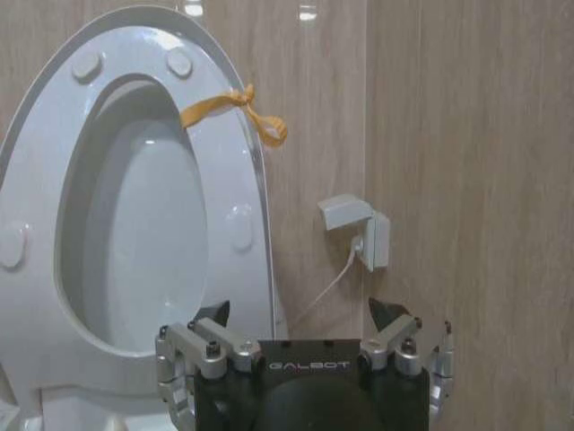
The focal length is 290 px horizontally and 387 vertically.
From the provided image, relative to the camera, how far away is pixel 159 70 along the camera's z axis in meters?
0.422

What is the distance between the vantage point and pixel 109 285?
445 mm

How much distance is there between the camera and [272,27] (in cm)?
73.6

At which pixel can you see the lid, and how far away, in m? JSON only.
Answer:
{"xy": [135, 233], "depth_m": 0.459}

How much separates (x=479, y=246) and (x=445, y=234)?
0.074m

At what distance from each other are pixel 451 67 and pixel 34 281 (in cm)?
64.0

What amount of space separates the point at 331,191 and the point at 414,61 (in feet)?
0.985

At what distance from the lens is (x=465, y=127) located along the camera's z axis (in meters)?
0.434

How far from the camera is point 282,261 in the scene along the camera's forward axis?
2.487 feet

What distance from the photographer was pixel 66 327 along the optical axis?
37.4 centimetres

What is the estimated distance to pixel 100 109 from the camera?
41.5 cm

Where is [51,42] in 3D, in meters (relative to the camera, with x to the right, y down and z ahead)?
(-0.553, -0.312, 0.668)

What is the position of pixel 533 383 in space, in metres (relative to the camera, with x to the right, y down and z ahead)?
(0.292, 0.145, 0.341)

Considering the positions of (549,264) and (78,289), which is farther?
(78,289)

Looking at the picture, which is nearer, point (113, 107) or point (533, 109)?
point (533, 109)

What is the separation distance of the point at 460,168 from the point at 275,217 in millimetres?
431

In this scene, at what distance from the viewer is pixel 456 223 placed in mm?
461
